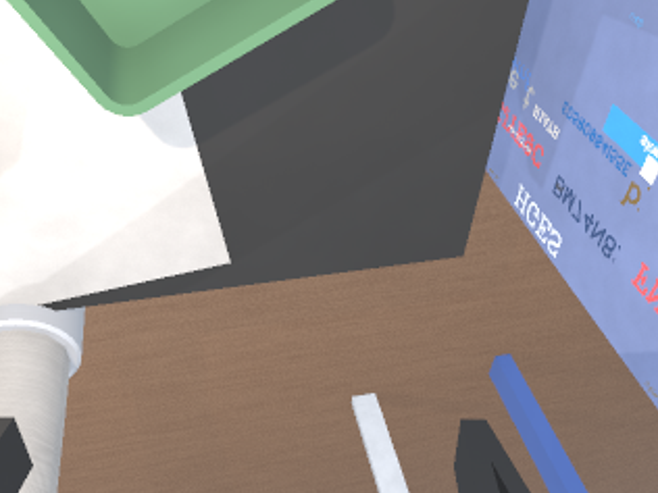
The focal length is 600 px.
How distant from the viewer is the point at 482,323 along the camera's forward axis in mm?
1902

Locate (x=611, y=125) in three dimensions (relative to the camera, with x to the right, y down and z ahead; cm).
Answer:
(22.1, -9.3, 47.3)

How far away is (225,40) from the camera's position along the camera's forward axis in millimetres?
317

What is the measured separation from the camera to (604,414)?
254.8 cm

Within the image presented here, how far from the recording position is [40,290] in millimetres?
471

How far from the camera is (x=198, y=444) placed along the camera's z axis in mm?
1983

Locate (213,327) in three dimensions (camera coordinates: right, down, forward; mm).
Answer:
(-315, 228, 1635)

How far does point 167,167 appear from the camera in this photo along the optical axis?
42.8 cm

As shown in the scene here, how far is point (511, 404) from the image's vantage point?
76.96 inches

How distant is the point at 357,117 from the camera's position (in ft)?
1.432

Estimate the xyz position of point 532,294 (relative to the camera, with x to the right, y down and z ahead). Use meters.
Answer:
(0.640, 0.157, 1.862)

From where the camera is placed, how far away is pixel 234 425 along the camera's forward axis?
1959 millimetres
